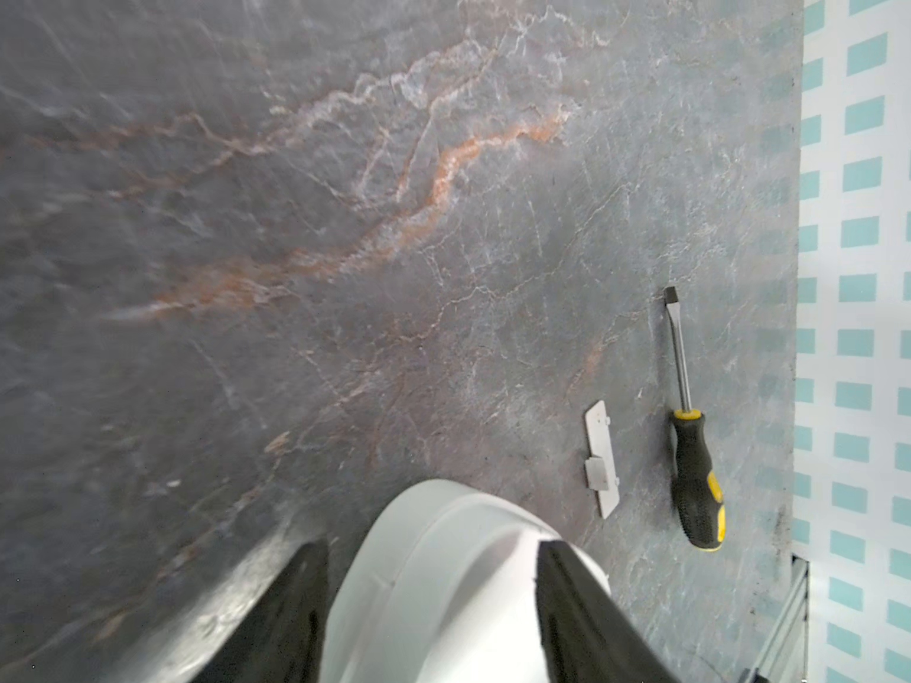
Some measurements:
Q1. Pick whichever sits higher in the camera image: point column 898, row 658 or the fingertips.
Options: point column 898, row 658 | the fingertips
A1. the fingertips

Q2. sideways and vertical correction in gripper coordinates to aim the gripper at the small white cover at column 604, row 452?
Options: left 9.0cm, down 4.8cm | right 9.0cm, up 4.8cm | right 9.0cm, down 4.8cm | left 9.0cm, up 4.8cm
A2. right 9.0cm, down 4.8cm

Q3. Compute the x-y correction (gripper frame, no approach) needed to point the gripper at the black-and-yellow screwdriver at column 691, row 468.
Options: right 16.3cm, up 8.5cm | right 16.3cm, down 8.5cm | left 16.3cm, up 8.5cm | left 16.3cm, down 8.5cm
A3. right 16.3cm, down 8.5cm

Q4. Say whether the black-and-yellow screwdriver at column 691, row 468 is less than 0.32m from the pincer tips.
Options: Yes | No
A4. Yes

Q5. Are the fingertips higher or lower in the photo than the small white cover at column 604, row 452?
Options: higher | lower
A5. lower

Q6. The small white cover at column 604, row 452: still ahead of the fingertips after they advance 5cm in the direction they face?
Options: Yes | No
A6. Yes

